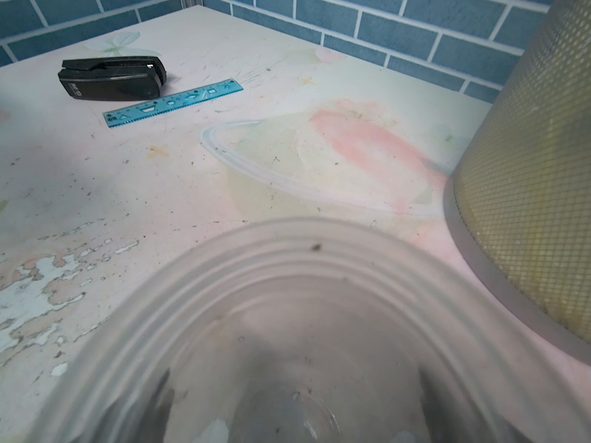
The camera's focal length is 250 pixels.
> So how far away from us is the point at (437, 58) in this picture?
0.397 meters
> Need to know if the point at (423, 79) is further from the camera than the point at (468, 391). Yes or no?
yes
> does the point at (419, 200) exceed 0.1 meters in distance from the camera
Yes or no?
yes
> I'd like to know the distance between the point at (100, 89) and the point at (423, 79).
0.461 meters
